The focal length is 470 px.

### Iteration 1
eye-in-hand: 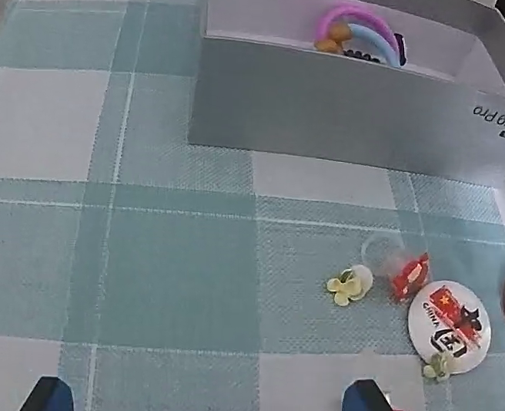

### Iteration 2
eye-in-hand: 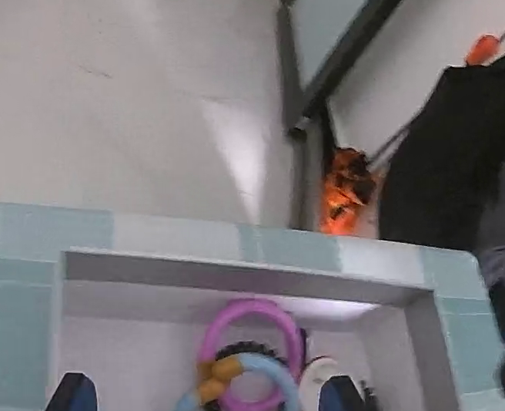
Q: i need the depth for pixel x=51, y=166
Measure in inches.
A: 29.7 inches
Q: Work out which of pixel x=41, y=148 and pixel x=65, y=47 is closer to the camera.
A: pixel x=41, y=148

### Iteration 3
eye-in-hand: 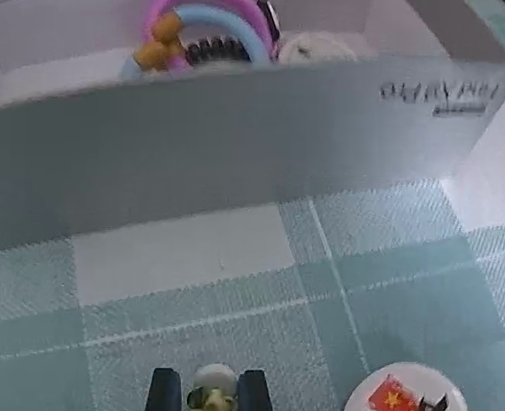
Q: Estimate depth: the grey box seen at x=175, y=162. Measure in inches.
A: 5.2 inches
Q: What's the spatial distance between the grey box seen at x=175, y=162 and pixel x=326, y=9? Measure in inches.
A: 4.9 inches
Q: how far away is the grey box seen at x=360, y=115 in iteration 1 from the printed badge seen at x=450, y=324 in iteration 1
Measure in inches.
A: 3.9 inches
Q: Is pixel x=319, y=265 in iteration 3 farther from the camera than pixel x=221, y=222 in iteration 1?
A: no
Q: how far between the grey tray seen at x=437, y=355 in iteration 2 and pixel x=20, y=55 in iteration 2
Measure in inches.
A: 37.6 inches
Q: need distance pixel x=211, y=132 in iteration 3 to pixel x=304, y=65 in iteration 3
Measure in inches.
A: 1.2 inches
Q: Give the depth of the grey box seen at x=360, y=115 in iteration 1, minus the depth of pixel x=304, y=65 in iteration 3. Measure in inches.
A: 3.6 inches
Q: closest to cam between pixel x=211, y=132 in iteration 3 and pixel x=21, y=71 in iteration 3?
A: pixel x=211, y=132 in iteration 3
